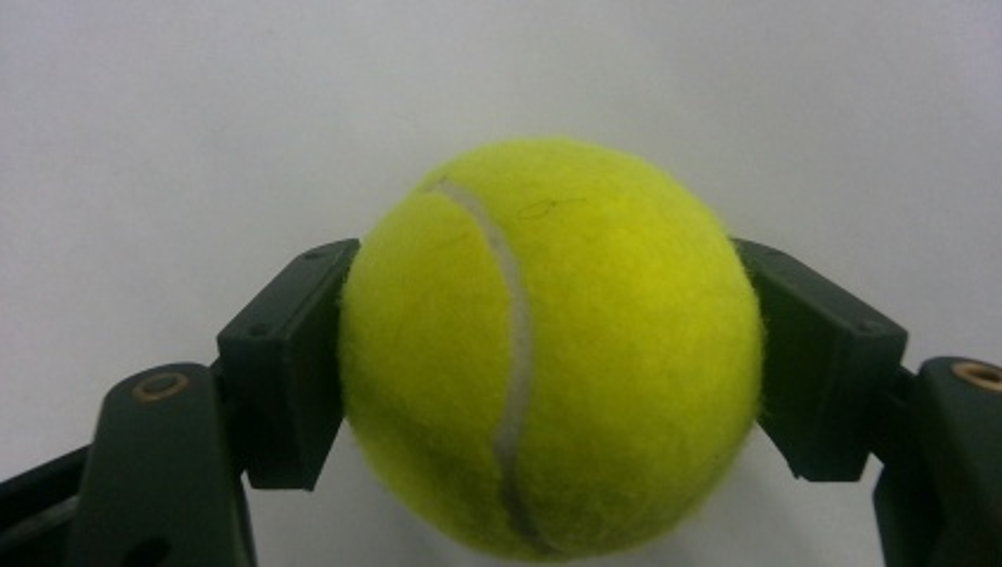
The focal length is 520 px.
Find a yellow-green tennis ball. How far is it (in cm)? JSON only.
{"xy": [551, 341], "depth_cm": 6.2}
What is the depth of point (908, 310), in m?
0.122
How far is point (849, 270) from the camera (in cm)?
12.3
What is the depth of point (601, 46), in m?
0.130
